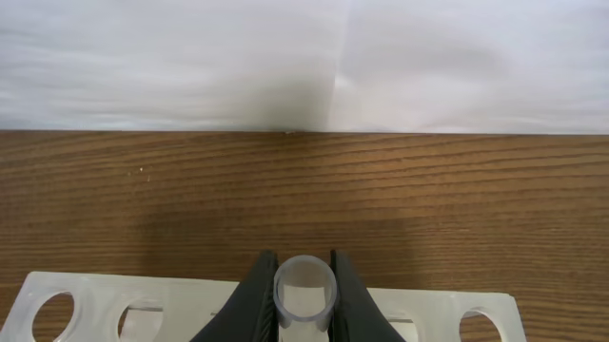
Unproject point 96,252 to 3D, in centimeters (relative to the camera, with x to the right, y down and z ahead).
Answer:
(-14.4, 5.4, 21.2)

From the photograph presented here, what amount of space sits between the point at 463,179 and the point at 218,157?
19.8cm

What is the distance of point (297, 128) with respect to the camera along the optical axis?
26.5 centimetres

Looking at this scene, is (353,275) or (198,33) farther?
(198,33)

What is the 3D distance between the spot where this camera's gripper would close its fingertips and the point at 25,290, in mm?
105

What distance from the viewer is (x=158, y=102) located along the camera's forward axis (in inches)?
9.48

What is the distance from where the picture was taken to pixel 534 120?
25.7 cm

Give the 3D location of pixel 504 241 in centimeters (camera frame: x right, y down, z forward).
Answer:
(14.4, 4.8, 22.2)

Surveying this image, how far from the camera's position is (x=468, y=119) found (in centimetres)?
25.6

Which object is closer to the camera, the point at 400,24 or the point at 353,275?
the point at 353,275

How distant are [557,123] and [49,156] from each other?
0.42 metres

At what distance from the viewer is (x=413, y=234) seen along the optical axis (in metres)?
0.22

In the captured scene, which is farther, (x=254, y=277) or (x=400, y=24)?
(x=400, y=24)

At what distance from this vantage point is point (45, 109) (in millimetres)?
250

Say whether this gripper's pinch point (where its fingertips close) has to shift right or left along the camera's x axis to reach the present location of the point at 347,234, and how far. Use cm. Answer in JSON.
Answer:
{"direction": "right", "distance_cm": 3.0}

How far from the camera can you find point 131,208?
22.9cm

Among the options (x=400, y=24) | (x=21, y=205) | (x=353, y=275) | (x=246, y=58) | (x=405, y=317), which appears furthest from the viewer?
(x=21, y=205)

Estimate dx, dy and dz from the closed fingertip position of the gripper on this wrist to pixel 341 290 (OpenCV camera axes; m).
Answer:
(0.008, -0.001, -0.023)

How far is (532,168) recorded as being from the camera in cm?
25.3

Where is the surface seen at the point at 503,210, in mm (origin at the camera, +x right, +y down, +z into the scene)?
(151, 27, 234)

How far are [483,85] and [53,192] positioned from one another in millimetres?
332

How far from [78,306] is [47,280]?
0.67 inches

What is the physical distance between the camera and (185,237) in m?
0.22

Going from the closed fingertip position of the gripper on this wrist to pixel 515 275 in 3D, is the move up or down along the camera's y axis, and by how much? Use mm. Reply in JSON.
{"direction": "down", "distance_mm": 40}

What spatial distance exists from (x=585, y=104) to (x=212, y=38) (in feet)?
0.94

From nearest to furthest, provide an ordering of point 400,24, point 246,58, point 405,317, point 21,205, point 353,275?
point 353,275 → point 405,317 → point 400,24 → point 246,58 → point 21,205
